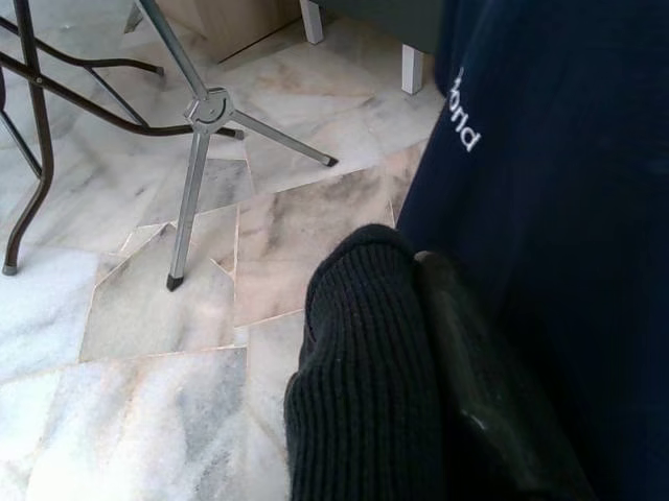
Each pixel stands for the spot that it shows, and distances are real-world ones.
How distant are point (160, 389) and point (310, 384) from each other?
0.78 meters

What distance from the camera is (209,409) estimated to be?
713 millimetres

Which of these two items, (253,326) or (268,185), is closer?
(253,326)

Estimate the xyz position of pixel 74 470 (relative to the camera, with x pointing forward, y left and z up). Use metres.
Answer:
(0.691, 0.419, -0.367)

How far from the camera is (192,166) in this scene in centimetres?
73.9

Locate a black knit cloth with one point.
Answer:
(367, 365)

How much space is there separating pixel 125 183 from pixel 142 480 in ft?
2.24

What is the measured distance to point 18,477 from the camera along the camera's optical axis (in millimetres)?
700

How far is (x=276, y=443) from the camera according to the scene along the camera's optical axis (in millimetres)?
668

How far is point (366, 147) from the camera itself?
100.3cm

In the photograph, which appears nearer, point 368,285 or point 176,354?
point 368,285

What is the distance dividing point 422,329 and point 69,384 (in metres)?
0.90

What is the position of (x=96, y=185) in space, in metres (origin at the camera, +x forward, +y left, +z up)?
(1.057, 0.589, 0.151)

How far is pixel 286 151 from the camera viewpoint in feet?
3.39

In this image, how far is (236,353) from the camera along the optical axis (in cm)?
76.1

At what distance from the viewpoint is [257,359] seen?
0.75m

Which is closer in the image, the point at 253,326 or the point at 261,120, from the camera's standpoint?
the point at 253,326

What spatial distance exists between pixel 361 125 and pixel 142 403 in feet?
2.52
